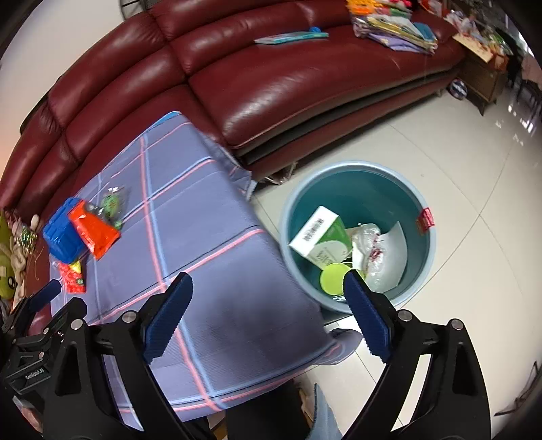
> How far does the point at <263, 109> lie from the point of view of this shot? No need to be exact.
50 cm
> How far does the point at <338, 256> lie from the point of view of this shot? No need to be exact.
35 cm
> How far does the point at <90, 224> lie from the point of view of this shot? No need to be exact.
26 cm
> How far does the point at <204, 131> lie from the point of view of this shot? No need to be exact.
49 cm
> How far does the point at <356, 179> lie from the point of view of this shot? No need to be exact.
33 cm
